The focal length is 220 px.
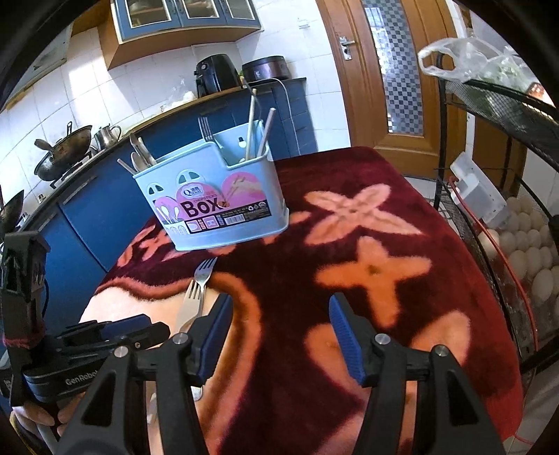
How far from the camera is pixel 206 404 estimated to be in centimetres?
12.7

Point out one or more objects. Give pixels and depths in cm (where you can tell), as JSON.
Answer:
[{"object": "forks", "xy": [196, 294], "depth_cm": 22.2}, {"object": "black wire rack", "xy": [441, 131]}, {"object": "wok", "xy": [63, 154]}, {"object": "box", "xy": [217, 203], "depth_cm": 25.6}, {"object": "wooden door", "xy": [395, 70]}]

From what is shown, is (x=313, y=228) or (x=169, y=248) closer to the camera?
(x=313, y=228)

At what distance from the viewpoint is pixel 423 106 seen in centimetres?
92.4

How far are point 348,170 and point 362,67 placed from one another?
3.957 feet

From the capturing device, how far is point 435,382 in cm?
4.8

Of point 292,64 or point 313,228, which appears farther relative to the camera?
point 292,64

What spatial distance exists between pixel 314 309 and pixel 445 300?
119 millimetres

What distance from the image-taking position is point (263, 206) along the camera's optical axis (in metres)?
0.26

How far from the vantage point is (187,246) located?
0.31 metres

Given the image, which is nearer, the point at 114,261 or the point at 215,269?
the point at 215,269

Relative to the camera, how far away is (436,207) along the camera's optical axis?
16.07 inches

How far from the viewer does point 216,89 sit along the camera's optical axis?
956 millimetres

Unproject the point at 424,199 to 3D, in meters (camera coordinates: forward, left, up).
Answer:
(0.258, -0.211, 0.063)

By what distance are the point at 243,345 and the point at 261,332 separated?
0.02 m

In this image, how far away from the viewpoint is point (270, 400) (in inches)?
4.89

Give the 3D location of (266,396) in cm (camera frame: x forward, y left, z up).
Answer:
(12.8, 1.0, -11.2)

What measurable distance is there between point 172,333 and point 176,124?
0.81 metres
